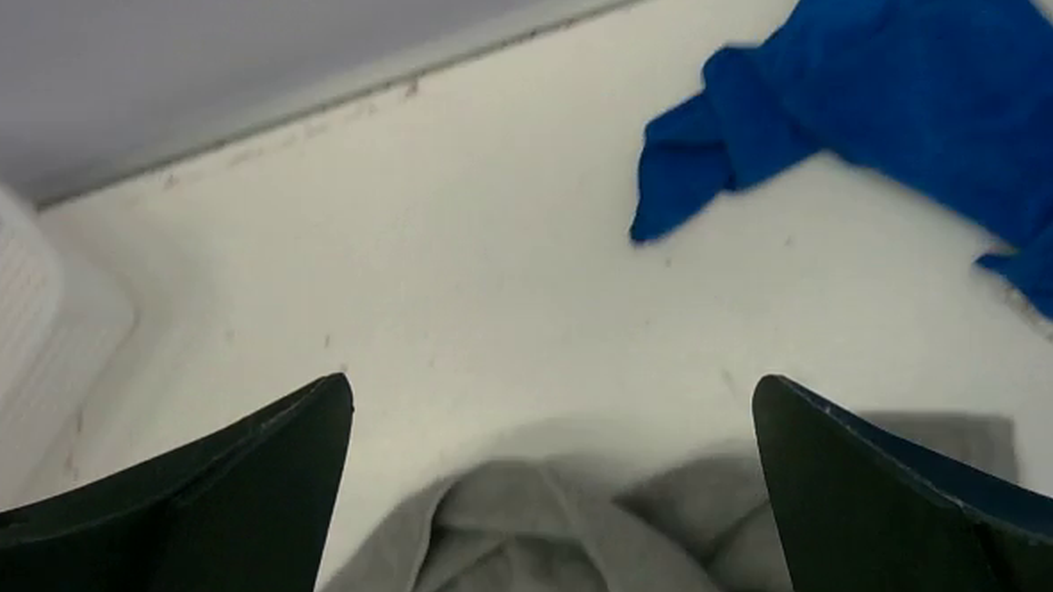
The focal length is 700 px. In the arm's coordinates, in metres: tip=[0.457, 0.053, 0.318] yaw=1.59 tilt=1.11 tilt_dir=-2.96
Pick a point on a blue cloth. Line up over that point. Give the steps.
Blue cloth: pixel (913, 65)
Spot straight below the gripper: (705, 434)
Offset right in the image ~ 0.128 m
Offset up in the image ~ 0.199 m
Image right, in the arm's axes = (cos(yaw), sin(yaw)) = (cos(1.59), sin(1.59)) = (-0.019, 1.000)
Image up, in the arm's axes = (-sin(yaw), cos(yaw)) = (-1.000, -0.019)
Move = offset right * image right + offset up * image up = 0.128 * (-0.019, 1.000) + 0.199 * (-1.000, -0.019) = (-0.201, 0.124) m
New position = tip + move = (0.457, 0.053) + (-0.201, 0.124) = (0.256, 0.177) m
Length of the move = sqrt((-0.201)**2 + 0.124**2) = 0.236 m
Lined up already (within 0.02 m)? 0.236 >= 0.02, so no
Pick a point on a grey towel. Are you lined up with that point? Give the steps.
Grey towel: pixel (514, 591)
Spot straight below the gripper: (705, 434)
Offset right in the image ~ -0.117 m
Offset up in the image ~ -0.095 m
Image right, in the arm's axes = (cos(yaw), sin(yaw)) = (cos(1.59), sin(1.59)) = (-0.019, 1.000)
Image up, in the arm's axes = (-sin(yaw), cos(yaw)) = (-1.000, -0.019)
Move = offset right * image right + offset up * image up = -0.117 * (-0.019, 1.000) + (-0.095) * (-1.000, -0.019) = (0.097, -0.115) m
New position = tip + move = (0.457, 0.053) + (0.097, -0.115) = (0.554, -0.062) m
Length of the move = sqrt(0.097**2 + (-0.115)**2) = 0.150 m
Lined up (within 0.02 m)? 0.150 >= 0.02, so no
